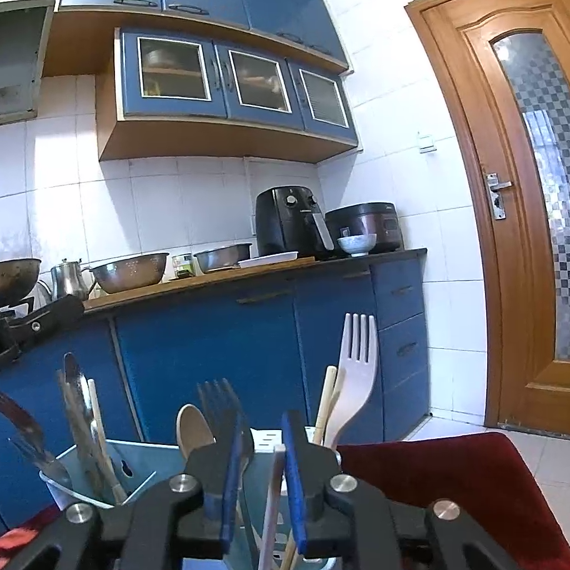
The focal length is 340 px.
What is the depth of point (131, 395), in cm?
67.1
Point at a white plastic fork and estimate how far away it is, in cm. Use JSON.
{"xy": [358, 361], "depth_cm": 16.8}
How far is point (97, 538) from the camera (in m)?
0.06
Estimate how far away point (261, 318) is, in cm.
85.7
